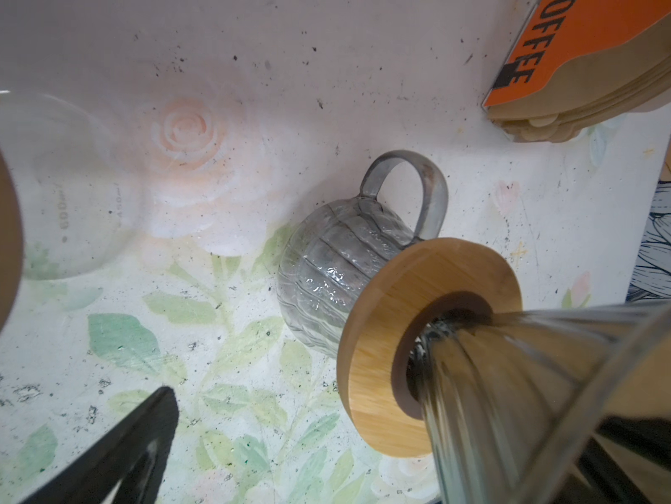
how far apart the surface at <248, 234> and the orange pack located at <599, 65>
10.5 inches
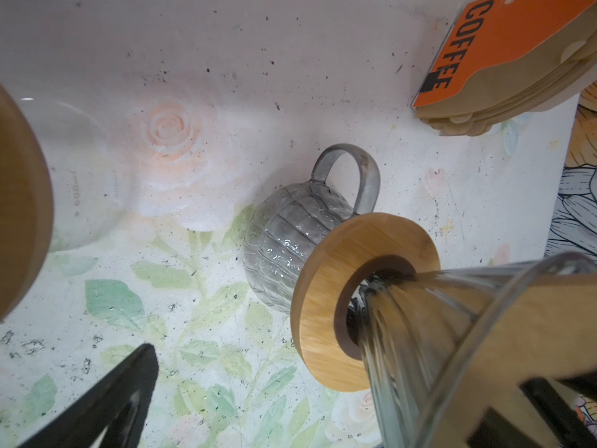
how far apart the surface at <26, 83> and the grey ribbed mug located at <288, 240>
7.2 inches
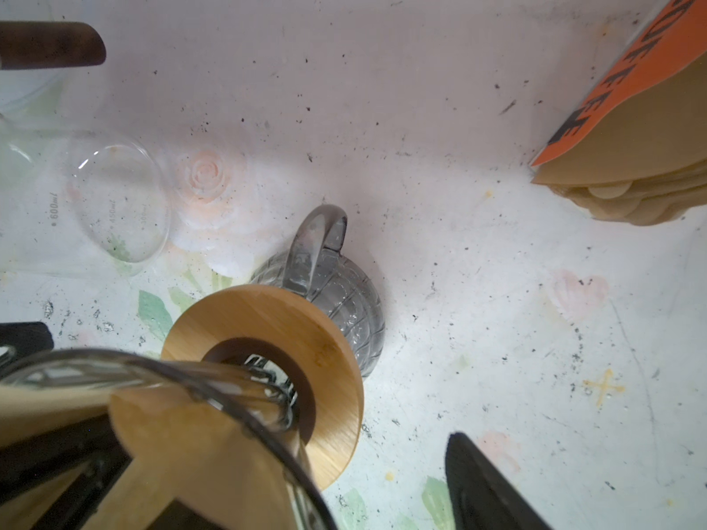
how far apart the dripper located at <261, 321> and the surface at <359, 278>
3.5 inches
